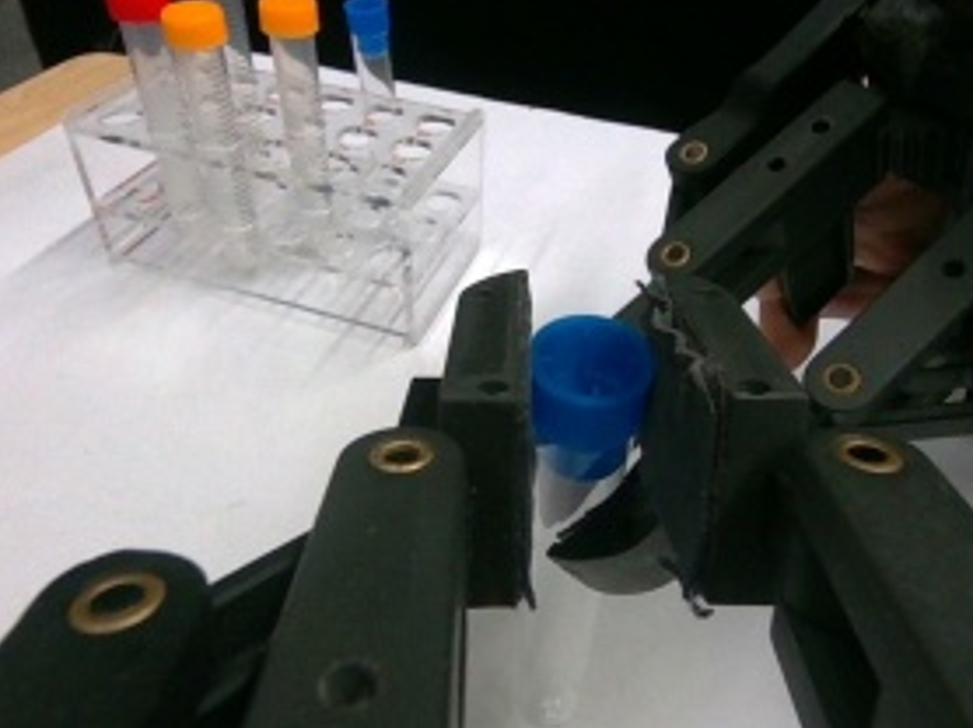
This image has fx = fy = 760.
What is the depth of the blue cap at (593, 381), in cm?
10.4
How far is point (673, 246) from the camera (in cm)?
13.3
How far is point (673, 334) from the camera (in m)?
0.09
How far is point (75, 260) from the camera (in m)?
0.35
